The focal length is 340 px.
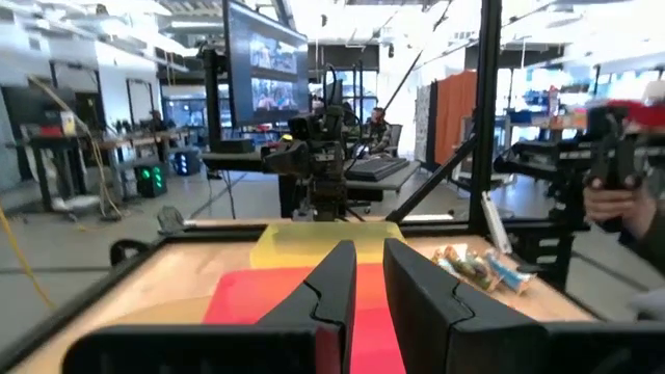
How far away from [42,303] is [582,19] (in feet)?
20.681

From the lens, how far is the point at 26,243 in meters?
3.021

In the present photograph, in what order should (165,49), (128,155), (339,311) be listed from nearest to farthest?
1. (339,311)
2. (128,155)
3. (165,49)

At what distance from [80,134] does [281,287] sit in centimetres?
431.8

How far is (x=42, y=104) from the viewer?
3736 millimetres

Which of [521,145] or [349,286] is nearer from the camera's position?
[349,286]

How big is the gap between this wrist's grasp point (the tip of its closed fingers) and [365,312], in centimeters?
41.0

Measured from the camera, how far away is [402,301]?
8.5 centimetres

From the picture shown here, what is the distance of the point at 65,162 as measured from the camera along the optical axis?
147.72 inches

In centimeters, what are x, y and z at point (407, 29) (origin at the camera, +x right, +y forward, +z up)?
(104.4, 481.9, 232.0)

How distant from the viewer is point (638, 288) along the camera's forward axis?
2118mm

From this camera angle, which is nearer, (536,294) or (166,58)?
(536,294)

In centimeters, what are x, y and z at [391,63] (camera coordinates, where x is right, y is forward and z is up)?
(82.9, 498.1, 188.3)

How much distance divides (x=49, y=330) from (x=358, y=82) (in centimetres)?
491.1

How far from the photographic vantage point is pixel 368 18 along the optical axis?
15.788ft

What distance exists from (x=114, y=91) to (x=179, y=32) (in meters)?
1.283

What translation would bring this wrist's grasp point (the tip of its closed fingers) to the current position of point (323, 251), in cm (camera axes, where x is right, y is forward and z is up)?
(-3.3, 55.5, -10.1)

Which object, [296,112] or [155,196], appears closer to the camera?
[296,112]

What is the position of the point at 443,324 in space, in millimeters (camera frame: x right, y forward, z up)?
(20, 61, -25)

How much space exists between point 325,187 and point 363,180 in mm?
389

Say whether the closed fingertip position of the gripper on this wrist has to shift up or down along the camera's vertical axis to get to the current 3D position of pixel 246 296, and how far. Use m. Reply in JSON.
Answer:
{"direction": "down", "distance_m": 0.128}

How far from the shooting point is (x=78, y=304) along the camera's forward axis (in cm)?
49.5

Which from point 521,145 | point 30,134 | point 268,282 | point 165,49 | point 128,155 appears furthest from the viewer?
point 165,49

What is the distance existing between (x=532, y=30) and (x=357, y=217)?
5.170 metres

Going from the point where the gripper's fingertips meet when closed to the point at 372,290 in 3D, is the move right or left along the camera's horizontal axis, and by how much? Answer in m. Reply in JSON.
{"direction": "right", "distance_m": 0.045}

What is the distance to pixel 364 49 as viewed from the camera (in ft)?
16.273

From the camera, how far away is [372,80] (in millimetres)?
5010
